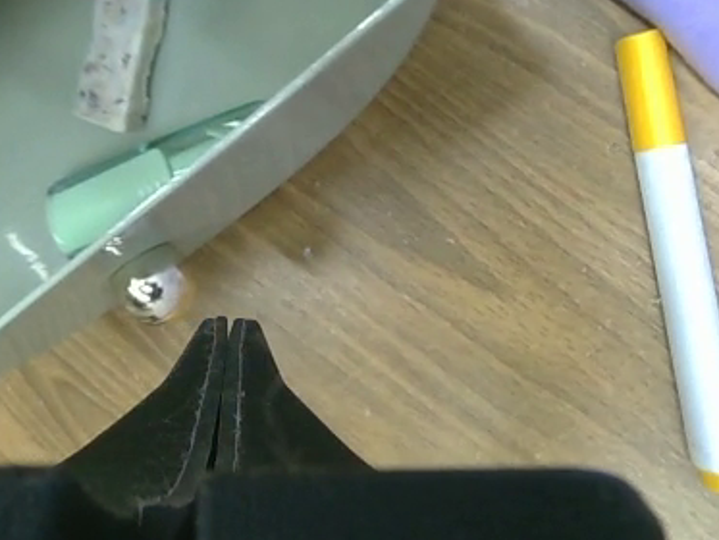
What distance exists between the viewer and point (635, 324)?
22.2 cm

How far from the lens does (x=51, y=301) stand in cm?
17.1

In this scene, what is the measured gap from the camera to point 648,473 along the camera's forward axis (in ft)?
0.746

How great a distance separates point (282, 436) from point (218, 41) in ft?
0.514

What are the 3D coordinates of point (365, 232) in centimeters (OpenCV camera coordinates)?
(0.1, -1.2, 24.1)

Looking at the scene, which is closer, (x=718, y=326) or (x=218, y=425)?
(x=218, y=425)

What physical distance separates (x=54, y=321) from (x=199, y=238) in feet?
0.152

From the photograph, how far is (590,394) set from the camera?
228 mm

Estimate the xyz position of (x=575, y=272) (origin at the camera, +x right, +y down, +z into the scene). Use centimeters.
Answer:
(6.1, 0.1, 22.5)

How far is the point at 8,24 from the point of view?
23.5 centimetres

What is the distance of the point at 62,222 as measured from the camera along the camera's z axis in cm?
22.5

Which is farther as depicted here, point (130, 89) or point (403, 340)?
point (403, 340)

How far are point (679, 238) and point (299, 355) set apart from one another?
0.387 feet

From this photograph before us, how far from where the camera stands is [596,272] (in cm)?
22.3

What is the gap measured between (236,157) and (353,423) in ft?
0.402

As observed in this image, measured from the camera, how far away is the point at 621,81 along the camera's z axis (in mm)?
211

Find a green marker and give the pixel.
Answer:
(147,176)

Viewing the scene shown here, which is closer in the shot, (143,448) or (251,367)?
(143,448)
